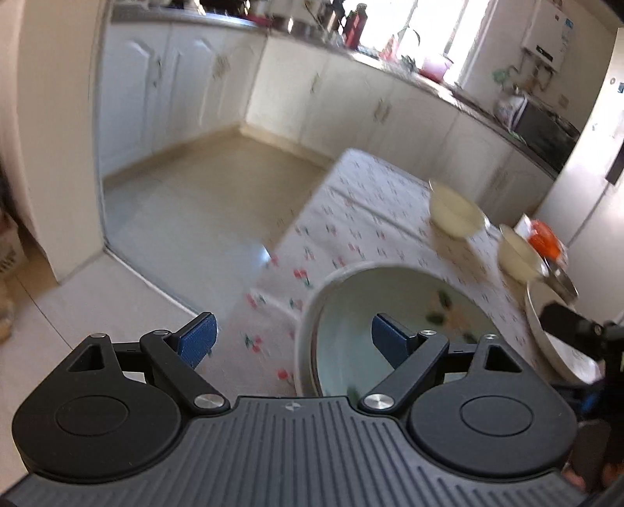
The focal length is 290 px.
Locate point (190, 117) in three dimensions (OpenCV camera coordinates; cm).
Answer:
(-50.7, -56.4, 110.8)

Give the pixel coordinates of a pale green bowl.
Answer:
(413, 300)

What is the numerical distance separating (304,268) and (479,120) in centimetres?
153.2

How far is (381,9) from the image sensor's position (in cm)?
142.0

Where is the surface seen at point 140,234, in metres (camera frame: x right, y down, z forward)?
(-0.539, -0.034, 0.833)

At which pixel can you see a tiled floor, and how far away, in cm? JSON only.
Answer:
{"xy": [187, 202], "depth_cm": 102.5}

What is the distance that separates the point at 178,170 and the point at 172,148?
0.110m

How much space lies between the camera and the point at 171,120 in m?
1.008

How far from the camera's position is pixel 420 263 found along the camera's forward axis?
0.273 meters

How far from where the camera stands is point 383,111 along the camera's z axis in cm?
142.1

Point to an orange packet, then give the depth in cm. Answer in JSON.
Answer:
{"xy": [544, 238], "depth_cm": 39.7}

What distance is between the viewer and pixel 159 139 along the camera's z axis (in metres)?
1.016

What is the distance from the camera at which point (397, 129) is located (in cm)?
144.3

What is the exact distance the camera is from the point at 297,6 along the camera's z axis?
4.803 feet

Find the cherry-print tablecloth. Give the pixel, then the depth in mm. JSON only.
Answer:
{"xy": [350, 210], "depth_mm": 304}

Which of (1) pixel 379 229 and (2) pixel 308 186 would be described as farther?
(2) pixel 308 186

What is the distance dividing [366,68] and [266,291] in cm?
155.3

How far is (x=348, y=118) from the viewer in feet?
4.980

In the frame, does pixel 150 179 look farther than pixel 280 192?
No

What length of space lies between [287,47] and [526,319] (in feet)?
5.710

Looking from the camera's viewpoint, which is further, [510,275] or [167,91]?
[167,91]
